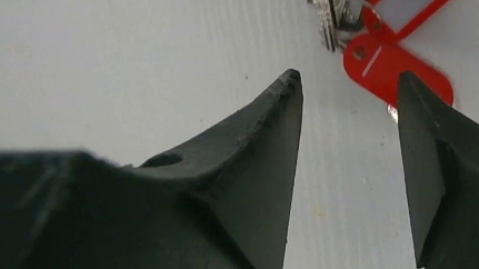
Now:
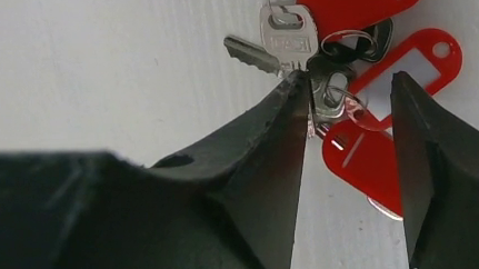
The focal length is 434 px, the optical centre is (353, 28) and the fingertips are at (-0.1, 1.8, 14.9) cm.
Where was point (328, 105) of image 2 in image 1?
[348, 19]
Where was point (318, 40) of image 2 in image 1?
out of view
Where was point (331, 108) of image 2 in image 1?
[351, 21]
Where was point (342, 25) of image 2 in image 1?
out of view
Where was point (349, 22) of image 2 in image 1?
out of view
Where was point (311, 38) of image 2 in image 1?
out of view
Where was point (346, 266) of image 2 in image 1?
[370, 183]
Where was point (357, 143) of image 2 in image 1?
[375, 56]
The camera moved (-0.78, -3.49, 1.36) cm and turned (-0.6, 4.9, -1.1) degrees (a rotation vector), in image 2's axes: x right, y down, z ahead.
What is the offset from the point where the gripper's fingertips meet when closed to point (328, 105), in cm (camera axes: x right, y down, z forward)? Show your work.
Match in image 1: (348, 19)
Lens distortion: small
With the camera's turn undone = (348, 19) rotated by (0.6, -4.9, 1.1) degrees = (311, 14)
Shift in y = 14 - 105 = -91 px
Pixels from centre = 14 - 28 = -14 px
Depth = (focal length * move down - pixels from centre * move ahead) / shift = (434 * (-3.49) - (-14) * 1.36) / (-91) = (-1514.66 - (-19.04)) / (-91) = -1495.62 / (-91) = 16.4 cm
Right of the camera = (x - centre x) * depth / focal length = (328 - 353) * 16.4 / 434 = -0.9 cm
Down from the camera = (y - centre y) * depth / focal length = (105 - 28) * 16.4 / 434 = 2.9 cm
From the fingertips = (right, down, depth) - fingertips = (-0.9, 2.9, 16.4) - (-0.1, 1.8, 14.9) = (-0.8, 1.1, 1.5) cm
Would the fingertips close on that exact spot? no
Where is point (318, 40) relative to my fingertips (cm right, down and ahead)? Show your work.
Match in image 1: out of view, so can't triangulate
Estimated depth ~ 15.5 cm
Right of the camera = (x - centre x) * depth / focal length = (318 - 353) * 15.5 / 434 = -1.2 cm
Down from the camera = (y - centre y) * depth / focal length = (40 - 28) * 15.5 / 434 = 0.4 cm
From the fingertips = (right, down, depth) - fingertips = (-1.2, 0.4, 15.5) - (-0.1, 1.8, 14.9) = (-1.1, -1.4, 0.6) cm
Would the fingertips close on that exact spot? maybe
